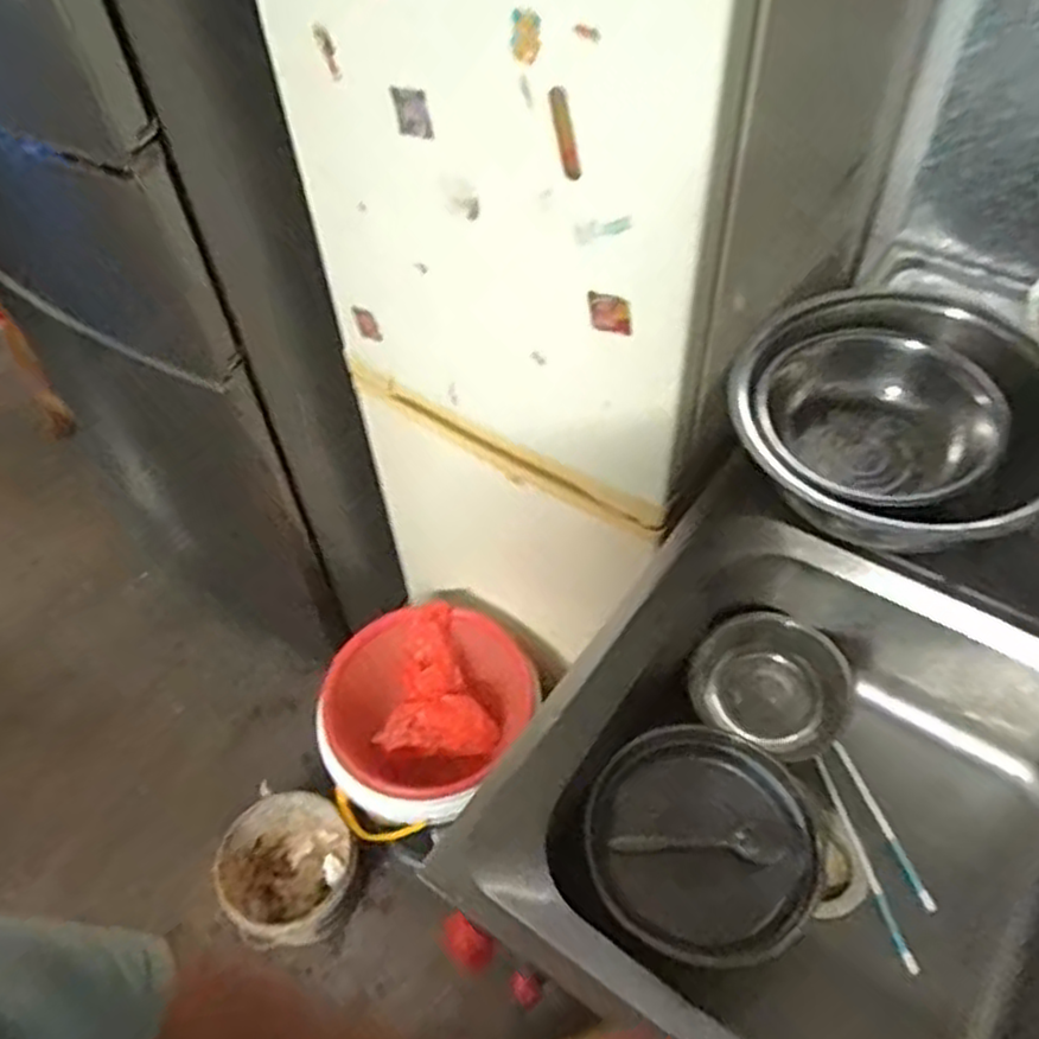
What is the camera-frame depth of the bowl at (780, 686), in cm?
89.8
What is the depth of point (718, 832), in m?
0.745
